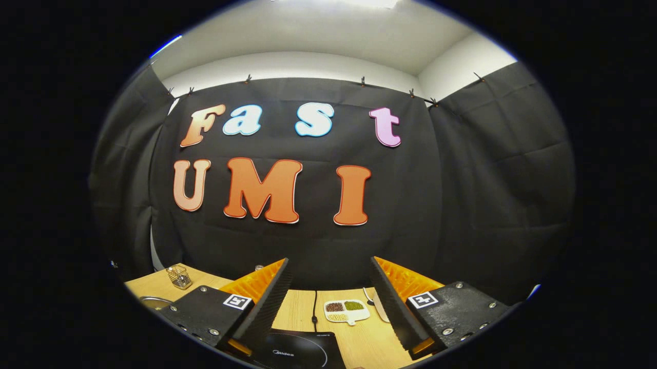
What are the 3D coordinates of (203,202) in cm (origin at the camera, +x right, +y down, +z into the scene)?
(-61.3, 8.1, 62.0)

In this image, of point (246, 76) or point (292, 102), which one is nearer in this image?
point (292, 102)

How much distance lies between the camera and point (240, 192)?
651 millimetres

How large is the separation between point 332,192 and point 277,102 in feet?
2.03

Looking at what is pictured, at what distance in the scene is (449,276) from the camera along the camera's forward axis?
0.54 m

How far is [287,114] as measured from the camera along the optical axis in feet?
2.40

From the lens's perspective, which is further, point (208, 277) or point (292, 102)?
point (292, 102)

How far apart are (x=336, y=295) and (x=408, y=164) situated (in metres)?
0.78

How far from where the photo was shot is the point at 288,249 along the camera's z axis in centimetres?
64.8

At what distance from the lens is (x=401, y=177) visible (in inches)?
29.39

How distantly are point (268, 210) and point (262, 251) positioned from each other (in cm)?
21.8

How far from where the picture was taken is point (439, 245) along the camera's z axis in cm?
68.7

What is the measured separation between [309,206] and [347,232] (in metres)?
0.21

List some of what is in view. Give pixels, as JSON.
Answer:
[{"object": "black induction cooktop", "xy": [297, 351]}]

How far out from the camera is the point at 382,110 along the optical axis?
2.596 ft

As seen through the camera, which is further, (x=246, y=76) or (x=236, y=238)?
(x=246, y=76)

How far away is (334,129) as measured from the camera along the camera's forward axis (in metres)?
0.74

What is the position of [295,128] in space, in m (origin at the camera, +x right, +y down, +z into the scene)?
(-0.162, -0.316, 0.722)
